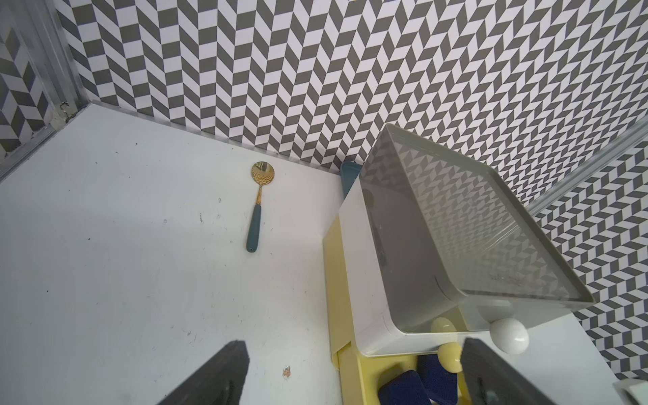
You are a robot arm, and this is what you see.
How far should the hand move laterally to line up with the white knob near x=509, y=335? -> Right 14.3 cm
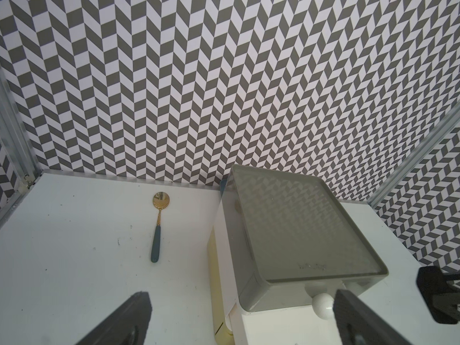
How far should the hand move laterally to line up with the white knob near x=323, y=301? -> Right 11.3 cm
